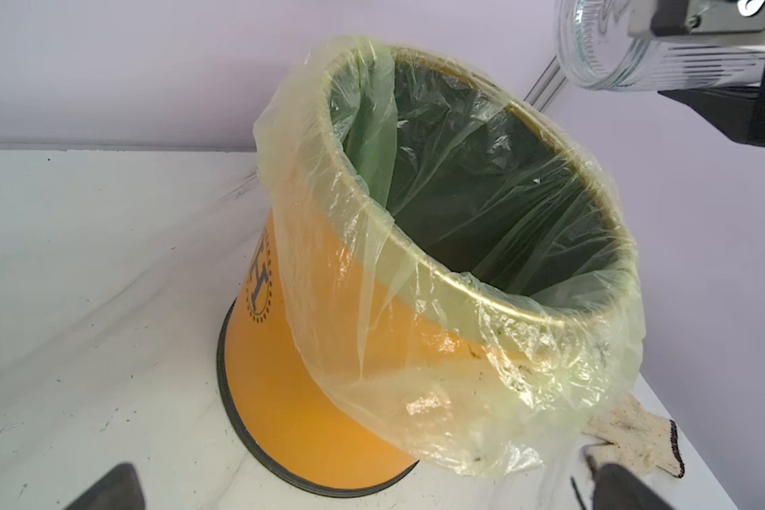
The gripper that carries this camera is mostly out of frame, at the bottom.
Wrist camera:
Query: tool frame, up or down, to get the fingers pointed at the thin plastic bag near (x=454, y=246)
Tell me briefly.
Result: Move down.
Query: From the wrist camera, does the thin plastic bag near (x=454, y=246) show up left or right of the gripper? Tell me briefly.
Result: Should be right.
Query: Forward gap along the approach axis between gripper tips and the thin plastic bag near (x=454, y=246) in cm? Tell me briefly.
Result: Estimated 32 centimetres.
